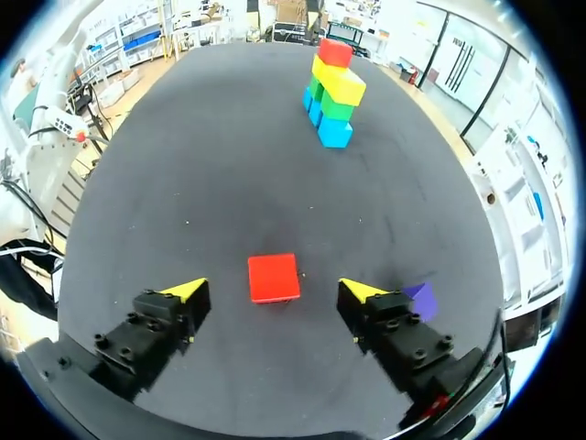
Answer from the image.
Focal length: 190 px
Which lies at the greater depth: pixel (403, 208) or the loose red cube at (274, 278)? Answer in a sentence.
Looking at pixel (403, 208) and the loose red cube at (274, 278), the one further back is pixel (403, 208).
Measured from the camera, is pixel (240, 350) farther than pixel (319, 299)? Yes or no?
No
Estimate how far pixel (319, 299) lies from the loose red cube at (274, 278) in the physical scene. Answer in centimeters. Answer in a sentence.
The actual distance between the loose red cube at (274, 278) and pixel (319, 299) is close to 5.0 centimetres.
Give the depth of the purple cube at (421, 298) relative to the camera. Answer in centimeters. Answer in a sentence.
The range from the camera to the purple cube at (421, 298) is 11.3 centimetres.
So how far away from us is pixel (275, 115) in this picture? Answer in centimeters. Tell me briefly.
The camera's distance to pixel (275, 115) comes out to 24.4 centimetres.
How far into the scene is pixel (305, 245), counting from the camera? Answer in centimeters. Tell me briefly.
The distance from the camera to pixel (305, 245) is 16.0 centimetres.
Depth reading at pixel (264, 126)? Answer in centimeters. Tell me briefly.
The image puts pixel (264, 126) at a depth of 22.9 centimetres.
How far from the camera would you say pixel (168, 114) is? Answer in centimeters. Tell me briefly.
Measured from the camera, pixel (168, 114) is 23.8 centimetres away.
